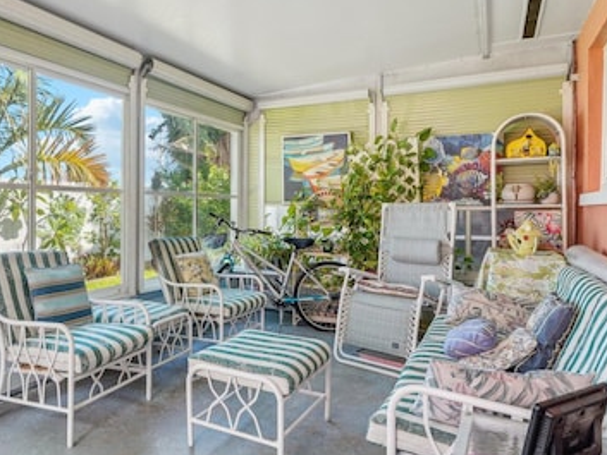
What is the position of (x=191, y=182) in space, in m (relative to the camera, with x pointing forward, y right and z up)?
(4.76, -1.22, 0.49)

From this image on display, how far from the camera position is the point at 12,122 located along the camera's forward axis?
281cm

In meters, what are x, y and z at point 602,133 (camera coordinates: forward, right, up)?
(3.43, 1.97, 0.66)

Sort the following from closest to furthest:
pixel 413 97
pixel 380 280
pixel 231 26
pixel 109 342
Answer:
1. pixel 109 342
2. pixel 231 26
3. pixel 380 280
4. pixel 413 97

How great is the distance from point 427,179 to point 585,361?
3097 millimetres

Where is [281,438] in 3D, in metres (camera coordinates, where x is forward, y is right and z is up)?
(2.12, -0.12, -0.93)

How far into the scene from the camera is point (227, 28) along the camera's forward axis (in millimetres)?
3347

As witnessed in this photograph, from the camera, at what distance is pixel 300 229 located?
5.10 meters

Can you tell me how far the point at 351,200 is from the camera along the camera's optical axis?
15.6ft

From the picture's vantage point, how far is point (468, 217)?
4.45 meters

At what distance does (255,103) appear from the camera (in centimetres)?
546

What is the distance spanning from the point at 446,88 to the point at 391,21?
1352mm

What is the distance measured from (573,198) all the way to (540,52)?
1305 mm

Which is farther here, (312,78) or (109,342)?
(312,78)

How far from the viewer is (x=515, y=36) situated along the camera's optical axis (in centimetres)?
398

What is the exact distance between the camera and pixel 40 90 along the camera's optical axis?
297cm

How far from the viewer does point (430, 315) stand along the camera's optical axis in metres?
4.48

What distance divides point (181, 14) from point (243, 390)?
261cm

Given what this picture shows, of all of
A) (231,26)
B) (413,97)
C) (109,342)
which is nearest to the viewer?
(109,342)

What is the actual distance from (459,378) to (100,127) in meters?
3.17

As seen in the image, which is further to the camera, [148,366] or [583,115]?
[583,115]

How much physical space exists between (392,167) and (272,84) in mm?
1579
